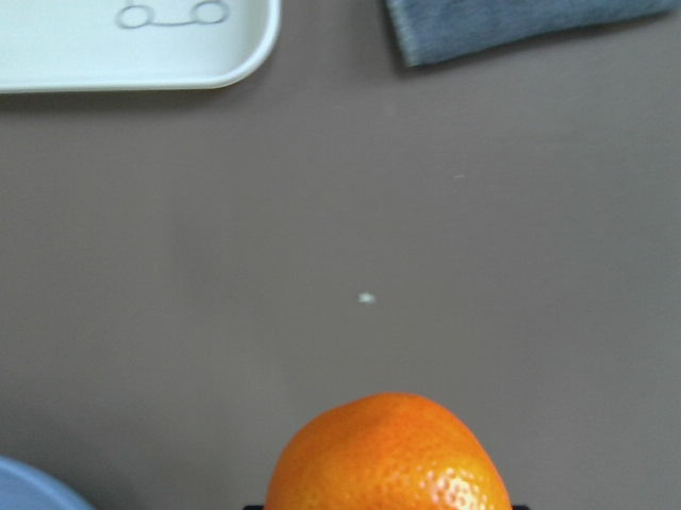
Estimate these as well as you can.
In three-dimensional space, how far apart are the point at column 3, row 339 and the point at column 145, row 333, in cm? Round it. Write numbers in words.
Eight centimetres.

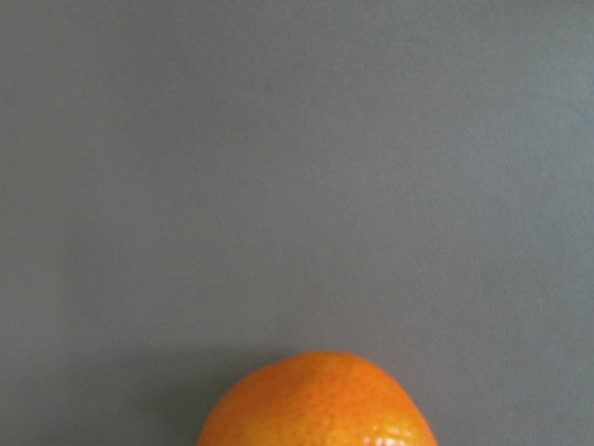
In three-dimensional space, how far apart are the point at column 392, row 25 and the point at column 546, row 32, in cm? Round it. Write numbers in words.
Five centimetres.

